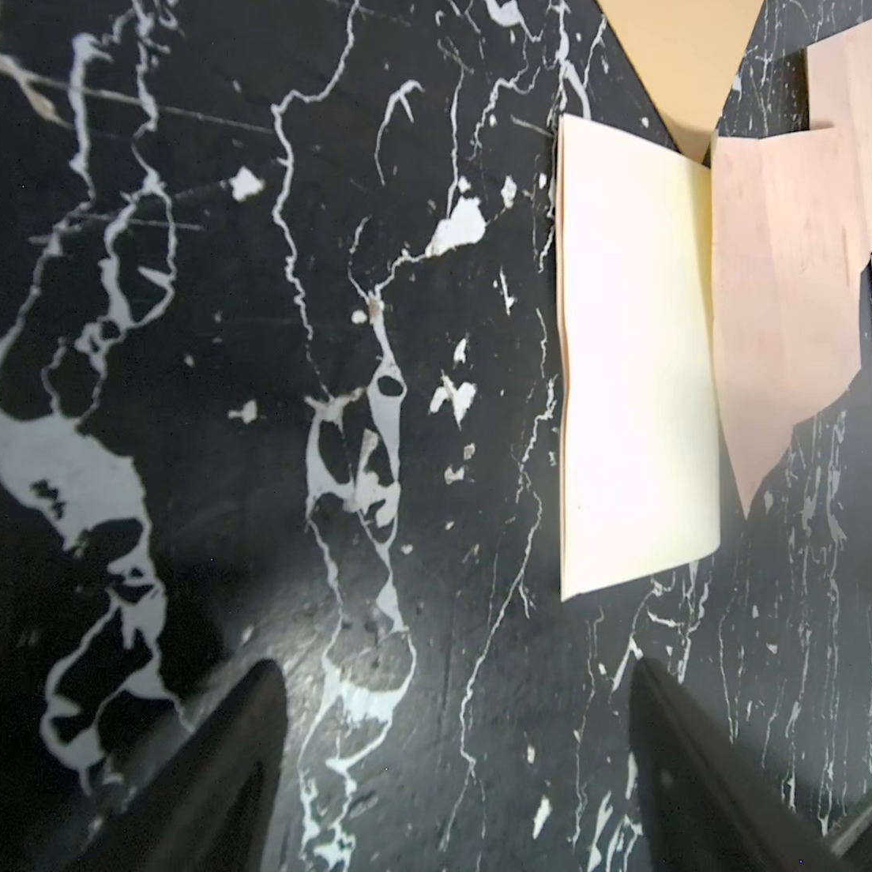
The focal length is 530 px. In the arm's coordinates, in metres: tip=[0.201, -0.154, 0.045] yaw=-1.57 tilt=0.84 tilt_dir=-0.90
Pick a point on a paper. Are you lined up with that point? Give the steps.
Paper: pixel (631, 192)
Where the gripper would land if lowered straight down: (361, 624)
Offset right in the picture: about 0.108 m
Offset up in the picture: about 0.118 m
Picture right, in the arm's axes = (cos(yaw), sin(yaw)) = (cos(-1.57), sin(-1.57)) = (0.001, -1.000)
Picture up, in the arm's axes = (-sin(yaw), cos(yaw)) = (1.000, 0.001)
Move = offset right * picture right + offset up * picture up = 0.108 * (0.001, -1.000) + 0.118 * (1.000, 0.001) = (0.118, -0.108) m
Target = tip + move = (0.201, -0.154) + (0.118, -0.108) = (0.319, -0.262) m
Distance to move = sqrt(0.118^2 + (-0.108)^2) = 0.160 m
Lined up (within 0.02 m)? 0.160 >= 0.02, so no
